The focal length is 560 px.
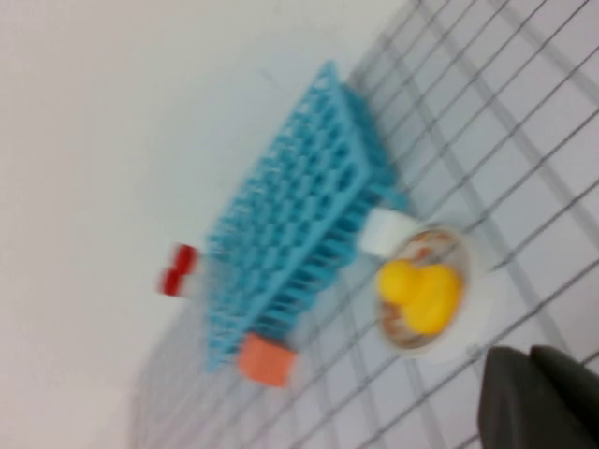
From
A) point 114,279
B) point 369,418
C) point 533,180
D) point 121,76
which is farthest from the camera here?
point 114,279

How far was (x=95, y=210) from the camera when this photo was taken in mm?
717

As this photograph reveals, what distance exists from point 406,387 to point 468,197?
5.20 inches

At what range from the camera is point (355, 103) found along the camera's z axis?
20.54 inches

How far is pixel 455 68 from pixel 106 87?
0.363 m

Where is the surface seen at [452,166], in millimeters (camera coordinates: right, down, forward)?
(114, -47, 406)

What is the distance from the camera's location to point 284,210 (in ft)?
1.636

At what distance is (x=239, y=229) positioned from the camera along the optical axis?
58.3 cm

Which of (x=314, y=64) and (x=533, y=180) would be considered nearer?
(x=533, y=180)

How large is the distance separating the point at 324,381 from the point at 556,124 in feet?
0.820

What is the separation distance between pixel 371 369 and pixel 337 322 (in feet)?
0.210

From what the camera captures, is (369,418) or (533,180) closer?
(533,180)

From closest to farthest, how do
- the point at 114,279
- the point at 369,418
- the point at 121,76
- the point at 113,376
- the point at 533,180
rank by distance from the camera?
1. the point at 533,180
2. the point at 369,418
3. the point at 121,76
4. the point at 114,279
5. the point at 113,376

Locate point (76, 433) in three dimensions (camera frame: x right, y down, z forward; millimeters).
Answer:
(-405, 379, 1069)

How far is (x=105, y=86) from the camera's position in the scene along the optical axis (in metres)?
0.604

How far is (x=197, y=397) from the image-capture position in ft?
2.148

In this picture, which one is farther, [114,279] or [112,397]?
[112,397]

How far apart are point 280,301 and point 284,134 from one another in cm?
17.9

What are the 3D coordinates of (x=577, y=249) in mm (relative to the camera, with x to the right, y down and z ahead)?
(149, 9, 297)

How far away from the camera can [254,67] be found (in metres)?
0.602

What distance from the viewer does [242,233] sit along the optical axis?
570mm

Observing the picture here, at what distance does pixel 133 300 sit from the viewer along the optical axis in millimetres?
837

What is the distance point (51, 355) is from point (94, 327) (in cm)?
10.0
